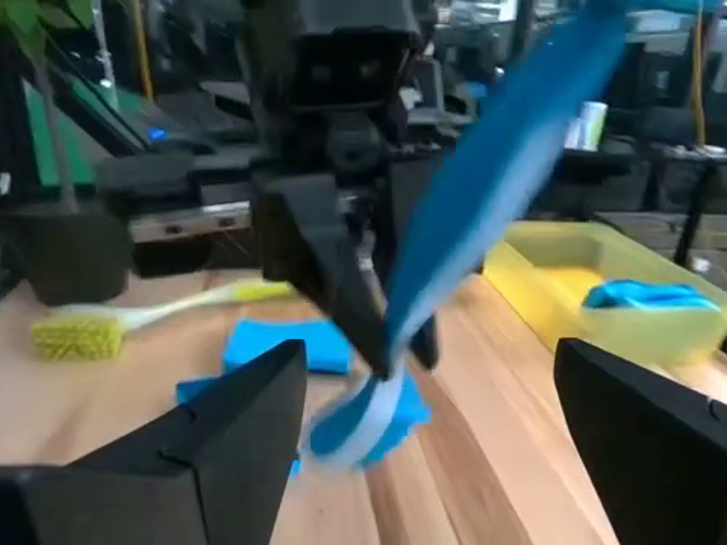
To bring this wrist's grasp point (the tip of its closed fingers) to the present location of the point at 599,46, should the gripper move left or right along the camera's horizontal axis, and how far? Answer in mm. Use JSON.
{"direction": "right", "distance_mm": 28}

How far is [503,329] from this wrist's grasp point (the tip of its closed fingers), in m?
0.432

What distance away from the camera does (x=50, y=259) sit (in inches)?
18.62

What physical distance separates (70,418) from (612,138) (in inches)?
110.14

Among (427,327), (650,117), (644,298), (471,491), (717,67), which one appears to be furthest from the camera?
(717,67)

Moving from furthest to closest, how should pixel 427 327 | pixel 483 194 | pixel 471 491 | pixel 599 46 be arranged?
pixel 471 491, pixel 427 327, pixel 483 194, pixel 599 46

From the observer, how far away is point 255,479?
0.253 ft

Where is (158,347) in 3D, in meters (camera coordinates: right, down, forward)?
(-0.182, 0.067, 0.446)

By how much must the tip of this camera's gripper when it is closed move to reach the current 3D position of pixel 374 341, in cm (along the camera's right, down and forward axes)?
(-1.3, 0.5, 6.0)

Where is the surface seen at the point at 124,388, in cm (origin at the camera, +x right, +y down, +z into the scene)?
(-18.5, 9.0, 39.1)

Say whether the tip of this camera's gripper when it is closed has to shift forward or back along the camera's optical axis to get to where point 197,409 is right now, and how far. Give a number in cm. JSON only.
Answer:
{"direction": "back", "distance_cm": 3.6}

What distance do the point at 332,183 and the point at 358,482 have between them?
21.3 centimetres

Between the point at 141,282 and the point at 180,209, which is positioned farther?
the point at 141,282

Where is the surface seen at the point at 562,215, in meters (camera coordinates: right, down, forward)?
(1.481, -0.422, 3.547)

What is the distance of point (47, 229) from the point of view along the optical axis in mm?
458

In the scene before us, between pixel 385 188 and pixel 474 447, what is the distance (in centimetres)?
23.1

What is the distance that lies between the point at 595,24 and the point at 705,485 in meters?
0.081

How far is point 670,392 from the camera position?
0.074 meters

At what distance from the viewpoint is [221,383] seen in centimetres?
8.3

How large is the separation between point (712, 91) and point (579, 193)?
4.934 ft

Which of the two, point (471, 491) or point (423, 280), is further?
point (471, 491)

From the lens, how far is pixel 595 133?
2244 mm

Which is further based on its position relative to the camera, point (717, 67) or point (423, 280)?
point (717, 67)

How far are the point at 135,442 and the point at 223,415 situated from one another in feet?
0.038

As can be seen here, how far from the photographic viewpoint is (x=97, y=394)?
1.252 ft

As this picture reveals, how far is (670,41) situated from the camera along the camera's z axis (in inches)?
129.98

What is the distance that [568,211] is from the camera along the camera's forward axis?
11.583ft
